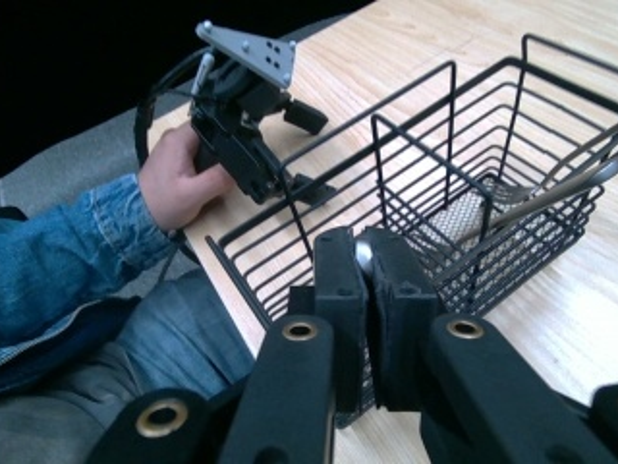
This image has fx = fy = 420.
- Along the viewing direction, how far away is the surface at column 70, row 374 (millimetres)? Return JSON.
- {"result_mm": 361}
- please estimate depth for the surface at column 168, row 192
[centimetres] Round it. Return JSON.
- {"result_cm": 35}
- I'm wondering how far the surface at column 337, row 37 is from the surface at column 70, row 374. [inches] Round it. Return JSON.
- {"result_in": 18}
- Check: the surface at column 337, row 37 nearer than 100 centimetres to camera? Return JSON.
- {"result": true}
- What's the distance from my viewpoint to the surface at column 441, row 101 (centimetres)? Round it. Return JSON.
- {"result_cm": 23}
